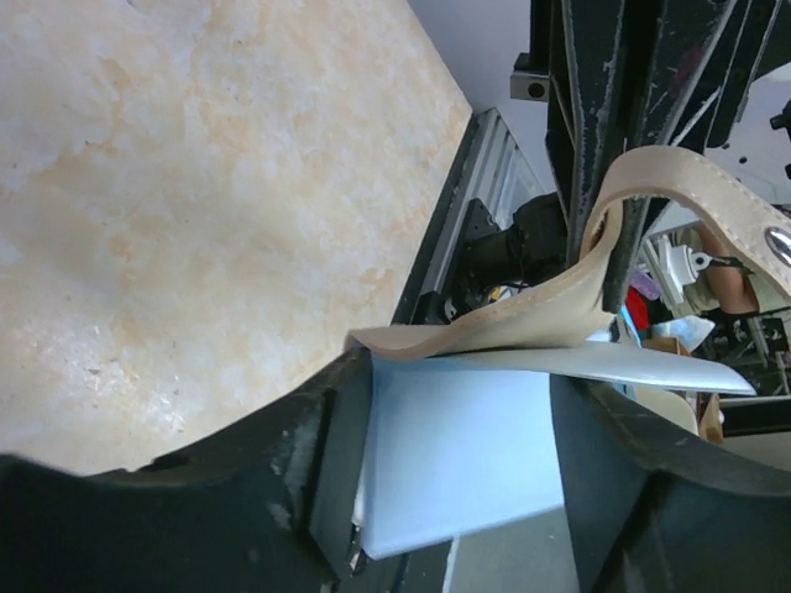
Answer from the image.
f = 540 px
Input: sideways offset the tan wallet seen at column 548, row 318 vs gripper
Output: right 0.021 m
